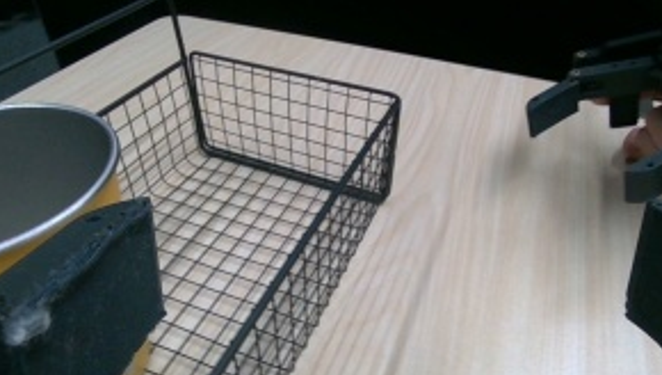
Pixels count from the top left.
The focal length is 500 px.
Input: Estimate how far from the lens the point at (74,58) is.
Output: 144.7cm
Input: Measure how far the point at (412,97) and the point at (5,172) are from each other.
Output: 32.1cm
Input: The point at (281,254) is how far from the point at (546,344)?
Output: 15.0cm
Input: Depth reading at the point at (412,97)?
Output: 44.1cm
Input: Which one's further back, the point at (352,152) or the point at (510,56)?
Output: the point at (510,56)
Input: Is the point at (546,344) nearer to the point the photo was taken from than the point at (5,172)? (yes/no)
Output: no
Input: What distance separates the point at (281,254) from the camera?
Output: 29.2cm
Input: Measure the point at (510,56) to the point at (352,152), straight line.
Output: 39.2cm
